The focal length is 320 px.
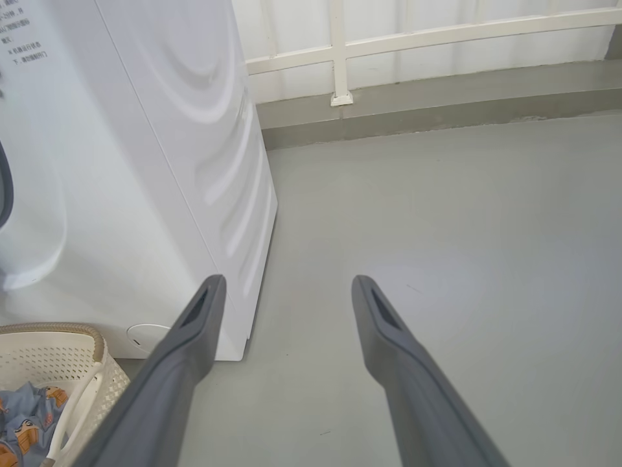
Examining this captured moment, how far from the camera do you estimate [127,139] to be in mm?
228

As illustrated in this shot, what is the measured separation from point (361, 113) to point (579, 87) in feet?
1.66

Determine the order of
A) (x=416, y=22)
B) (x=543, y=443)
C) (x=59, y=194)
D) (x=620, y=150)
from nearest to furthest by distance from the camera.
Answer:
(x=59, y=194)
(x=543, y=443)
(x=620, y=150)
(x=416, y=22)

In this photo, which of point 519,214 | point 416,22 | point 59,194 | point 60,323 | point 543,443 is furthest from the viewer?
point 416,22

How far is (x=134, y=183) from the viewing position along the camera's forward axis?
241mm

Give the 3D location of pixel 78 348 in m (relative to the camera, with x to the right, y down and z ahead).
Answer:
(-0.343, 0.171, 0.431)

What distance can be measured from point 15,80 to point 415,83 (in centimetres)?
96.4

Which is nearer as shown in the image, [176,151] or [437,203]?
[176,151]

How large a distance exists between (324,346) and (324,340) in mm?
11

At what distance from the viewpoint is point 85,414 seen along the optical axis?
313mm

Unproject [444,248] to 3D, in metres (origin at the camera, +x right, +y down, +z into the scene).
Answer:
(0.227, 0.026, 0.566)

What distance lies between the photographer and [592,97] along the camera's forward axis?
2.549ft

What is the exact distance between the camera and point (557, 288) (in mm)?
477

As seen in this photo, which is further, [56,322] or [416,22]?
[416,22]

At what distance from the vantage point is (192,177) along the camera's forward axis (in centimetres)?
32.3

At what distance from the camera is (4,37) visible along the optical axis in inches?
6.67

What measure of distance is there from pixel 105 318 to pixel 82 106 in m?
0.30

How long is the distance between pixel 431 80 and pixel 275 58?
45.6cm

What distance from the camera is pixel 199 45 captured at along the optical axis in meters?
0.34

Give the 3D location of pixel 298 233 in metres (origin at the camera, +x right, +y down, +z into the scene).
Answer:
(-0.026, 0.000, 0.652)

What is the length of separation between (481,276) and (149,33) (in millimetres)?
531

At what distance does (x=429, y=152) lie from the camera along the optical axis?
2.559 feet

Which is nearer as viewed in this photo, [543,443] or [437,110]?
[543,443]
